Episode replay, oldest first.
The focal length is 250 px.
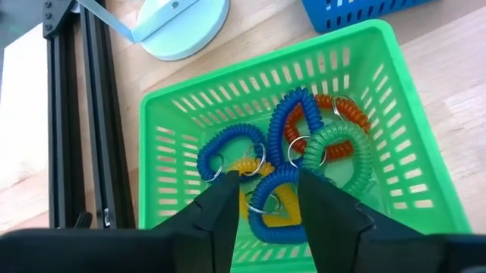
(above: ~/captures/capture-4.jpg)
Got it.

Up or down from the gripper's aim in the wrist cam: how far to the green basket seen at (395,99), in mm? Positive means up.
33

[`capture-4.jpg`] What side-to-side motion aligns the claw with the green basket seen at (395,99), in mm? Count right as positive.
63

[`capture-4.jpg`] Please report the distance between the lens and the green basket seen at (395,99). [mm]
119

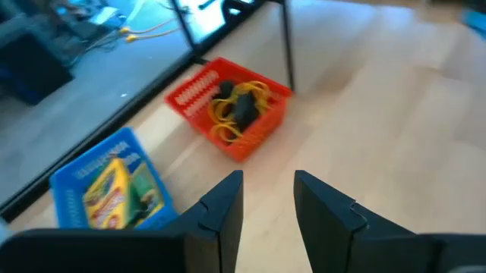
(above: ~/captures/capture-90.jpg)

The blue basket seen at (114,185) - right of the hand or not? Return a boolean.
False

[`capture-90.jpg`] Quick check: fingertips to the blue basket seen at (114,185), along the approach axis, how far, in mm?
166

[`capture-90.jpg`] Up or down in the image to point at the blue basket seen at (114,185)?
down

